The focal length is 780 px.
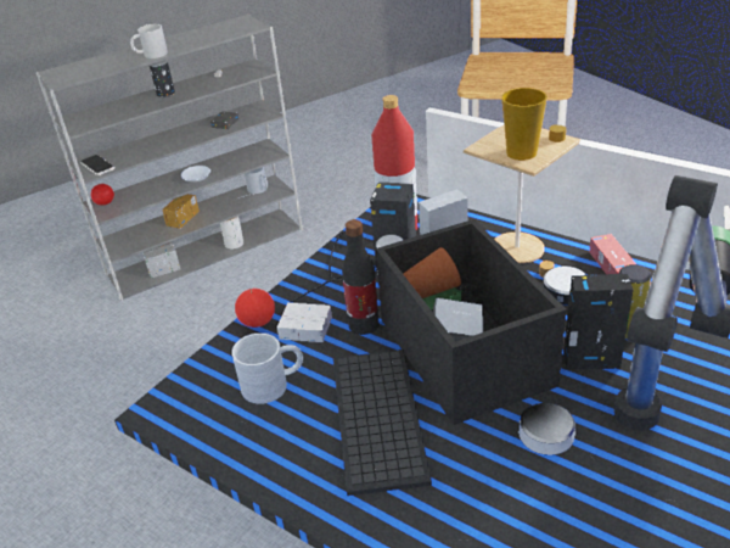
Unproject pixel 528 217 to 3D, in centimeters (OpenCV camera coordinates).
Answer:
(40.5, -14.0, 195.6)

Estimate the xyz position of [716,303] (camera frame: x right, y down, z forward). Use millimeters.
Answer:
(536, 46, 1211)

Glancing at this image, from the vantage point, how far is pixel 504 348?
48.57 inches

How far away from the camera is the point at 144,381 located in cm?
257.7

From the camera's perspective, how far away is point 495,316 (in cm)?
147.4

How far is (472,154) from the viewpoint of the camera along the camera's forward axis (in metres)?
1.51

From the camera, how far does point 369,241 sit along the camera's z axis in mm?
1737

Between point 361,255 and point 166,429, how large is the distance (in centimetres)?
45.4

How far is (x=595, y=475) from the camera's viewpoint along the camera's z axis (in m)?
1.19

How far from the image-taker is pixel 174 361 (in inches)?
104.25

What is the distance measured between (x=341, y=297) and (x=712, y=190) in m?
0.73

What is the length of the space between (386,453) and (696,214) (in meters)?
0.58

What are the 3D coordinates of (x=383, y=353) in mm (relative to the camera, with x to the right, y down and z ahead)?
(34, 144, 1415)

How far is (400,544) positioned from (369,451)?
167 millimetres

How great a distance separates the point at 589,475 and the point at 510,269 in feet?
1.20

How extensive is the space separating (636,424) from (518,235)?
523 millimetres

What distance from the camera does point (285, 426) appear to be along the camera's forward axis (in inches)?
51.70

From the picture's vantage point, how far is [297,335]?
147.9 centimetres
